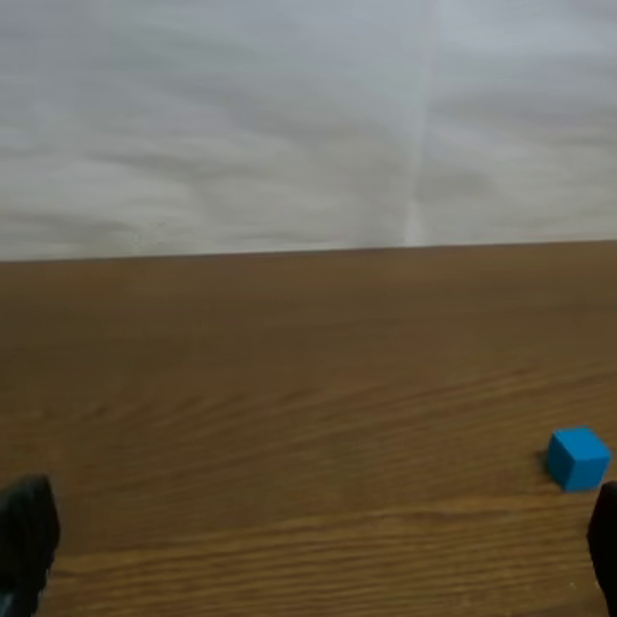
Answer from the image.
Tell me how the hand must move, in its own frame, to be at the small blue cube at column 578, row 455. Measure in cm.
14.7 cm to the right, then 15.6 cm down, then 20.1 cm forward
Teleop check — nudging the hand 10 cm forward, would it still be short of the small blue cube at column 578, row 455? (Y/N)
Y
